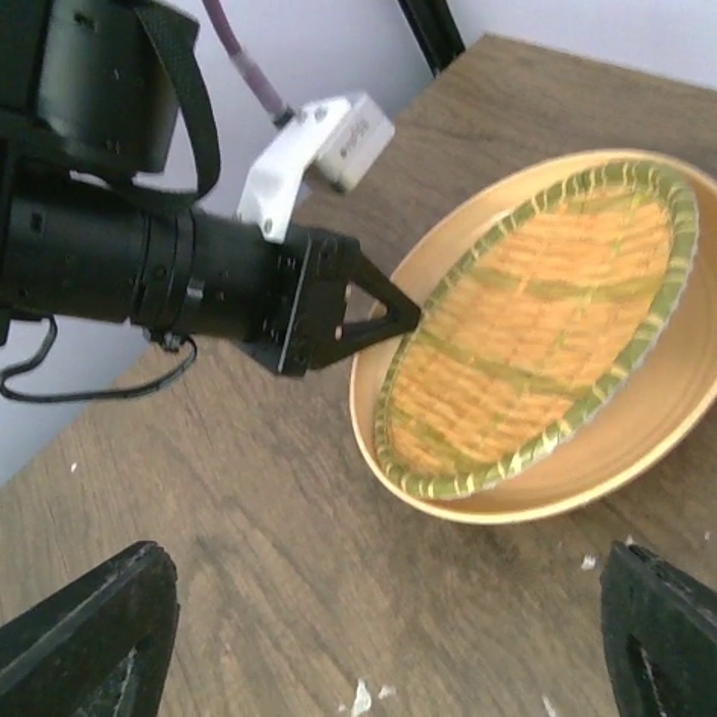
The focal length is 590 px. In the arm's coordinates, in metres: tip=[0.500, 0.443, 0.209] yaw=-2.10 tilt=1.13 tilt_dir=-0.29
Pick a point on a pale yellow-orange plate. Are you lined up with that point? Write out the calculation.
Pale yellow-orange plate: pixel (672, 391)
Going straight down, the gripper lands at: (600, 710)
Offset right in the picture ≈ 0.057 m
Offset up in the picture ≈ 0.101 m
Picture right, in the arm's axes = (cos(yaw), sin(yaw)) = (cos(-2.10), sin(-2.10)) = (-0.505, -0.863)
Picture up, in the arm's axes = (-sin(yaw), cos(yaw)) = (0.863, -0.505)
Move = offset right × picture right + offset up × picture up = 0.057 × (-0.505, -0.863) + 0.101 × (0.863, -0.505) = (0.058, -0.100) m
Target = tip + move = (0.500, 0.443) + (0.058, -0.100) = (0.558, 0.343) m
Distance to move = √(0.058² + (-0.100)²) = 0.116 m
Lined up (within 0.02 m)? 0.116 ≥ 0.02, so no
